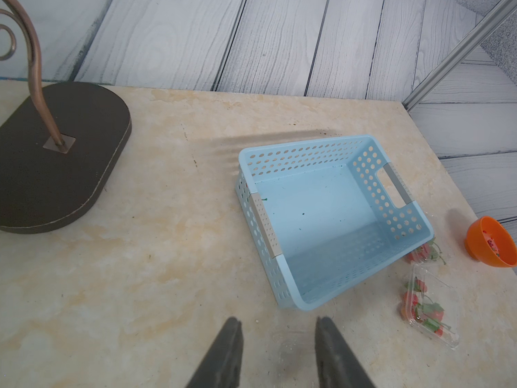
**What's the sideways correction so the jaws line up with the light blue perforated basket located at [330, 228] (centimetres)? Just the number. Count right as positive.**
10.7

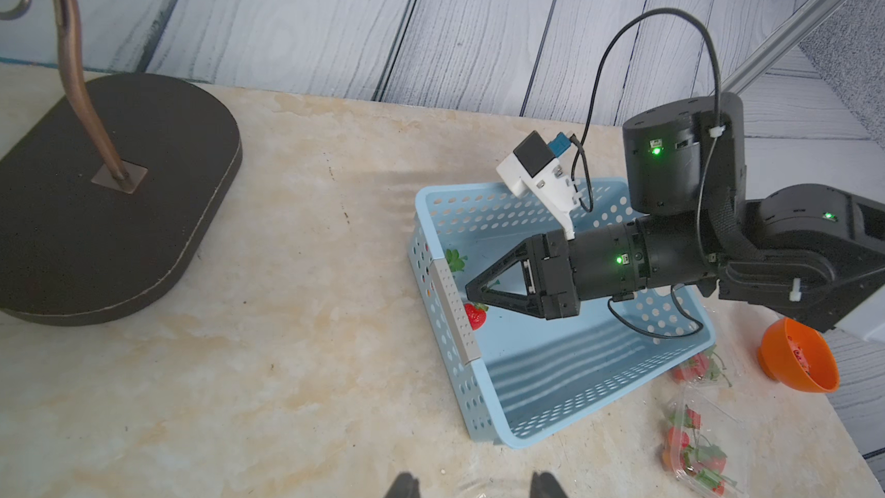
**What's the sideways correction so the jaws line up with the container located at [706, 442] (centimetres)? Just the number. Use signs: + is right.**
29.1

